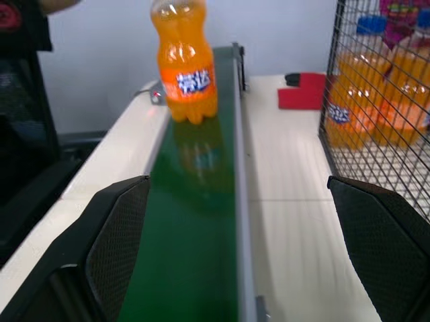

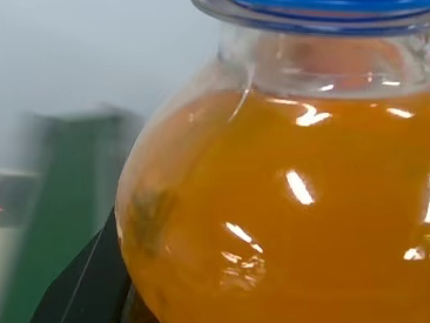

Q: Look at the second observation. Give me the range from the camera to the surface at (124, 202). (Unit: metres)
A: 0.070 m.
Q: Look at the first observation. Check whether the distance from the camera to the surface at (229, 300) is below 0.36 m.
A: Yes.
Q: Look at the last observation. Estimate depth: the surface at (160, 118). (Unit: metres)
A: 0.072 m.
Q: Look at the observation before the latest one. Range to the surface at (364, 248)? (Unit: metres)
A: 0.078 m.
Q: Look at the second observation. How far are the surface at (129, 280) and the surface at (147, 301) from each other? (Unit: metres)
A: 0.004 m.
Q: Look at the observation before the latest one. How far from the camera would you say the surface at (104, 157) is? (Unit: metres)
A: 0.422 m.
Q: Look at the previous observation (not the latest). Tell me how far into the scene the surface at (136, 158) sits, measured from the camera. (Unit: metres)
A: 0.400 m.
